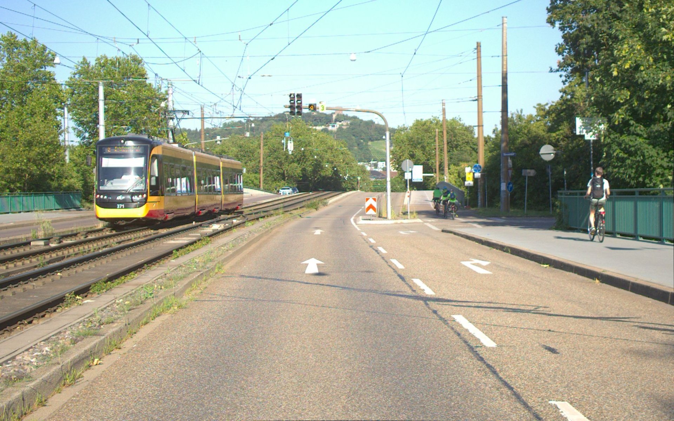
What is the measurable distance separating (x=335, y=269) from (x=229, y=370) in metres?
12.7

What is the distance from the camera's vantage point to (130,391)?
9132 millimetres

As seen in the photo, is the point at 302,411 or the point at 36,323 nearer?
the point at 302,411

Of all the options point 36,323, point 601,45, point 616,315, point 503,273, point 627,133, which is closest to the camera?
point 36,323

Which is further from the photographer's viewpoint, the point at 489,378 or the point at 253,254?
the point at 253,254

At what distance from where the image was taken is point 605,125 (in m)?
34.3

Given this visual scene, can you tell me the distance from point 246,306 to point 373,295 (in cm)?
252

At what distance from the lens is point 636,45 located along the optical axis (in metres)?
33.4

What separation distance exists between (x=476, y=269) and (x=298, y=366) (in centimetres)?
1312

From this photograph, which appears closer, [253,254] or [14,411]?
[14,411]

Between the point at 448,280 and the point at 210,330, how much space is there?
7.69 meters

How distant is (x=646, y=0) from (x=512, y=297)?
2564 centimetres

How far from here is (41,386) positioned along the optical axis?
8414 mm

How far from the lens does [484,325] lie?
13632 millimetres

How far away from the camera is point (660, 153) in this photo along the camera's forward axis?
32.6 meters

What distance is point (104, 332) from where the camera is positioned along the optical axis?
11.3 metres

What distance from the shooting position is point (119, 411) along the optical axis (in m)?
8.31

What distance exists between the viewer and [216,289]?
18.3 meters

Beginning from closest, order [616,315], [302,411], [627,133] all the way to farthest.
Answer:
[302,411] → [616,315] → [627,133]

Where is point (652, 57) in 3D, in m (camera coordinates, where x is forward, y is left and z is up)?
(32.79, -8.67, 4.05)

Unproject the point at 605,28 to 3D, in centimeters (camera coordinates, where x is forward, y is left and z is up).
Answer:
(4077, -916, 597)

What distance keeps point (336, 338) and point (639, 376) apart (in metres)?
3.48

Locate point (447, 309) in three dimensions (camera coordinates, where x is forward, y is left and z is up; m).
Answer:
(15.53, -1.45, -1.32)
